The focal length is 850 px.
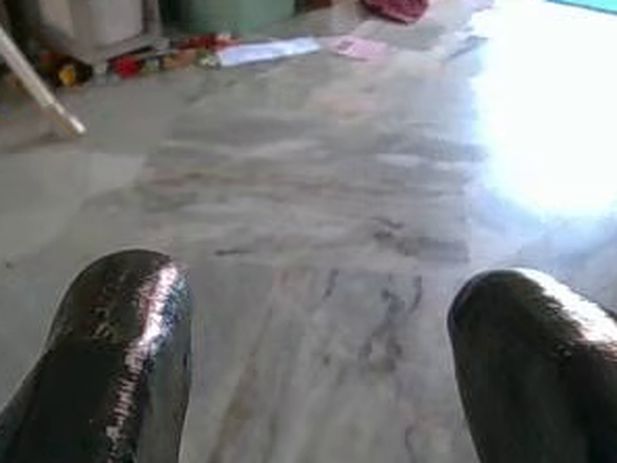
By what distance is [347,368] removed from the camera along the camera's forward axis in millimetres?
1234

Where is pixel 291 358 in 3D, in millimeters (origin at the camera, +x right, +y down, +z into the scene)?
(-24, 189, 1255)

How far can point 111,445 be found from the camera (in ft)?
0.209

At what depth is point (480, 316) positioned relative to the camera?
98mm

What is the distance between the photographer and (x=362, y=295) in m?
1.383

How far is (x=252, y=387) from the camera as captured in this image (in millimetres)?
1203

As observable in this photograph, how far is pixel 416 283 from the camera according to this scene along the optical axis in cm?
141.1

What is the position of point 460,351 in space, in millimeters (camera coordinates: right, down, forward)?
(18, 15, 103)

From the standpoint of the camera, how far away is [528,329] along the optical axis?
0.284ft

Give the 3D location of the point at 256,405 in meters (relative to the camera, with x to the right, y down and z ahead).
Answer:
(-0.072, 0.243, 1.171)

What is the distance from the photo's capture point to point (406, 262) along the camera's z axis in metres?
1.457

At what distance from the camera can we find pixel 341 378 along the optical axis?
121.7 cm
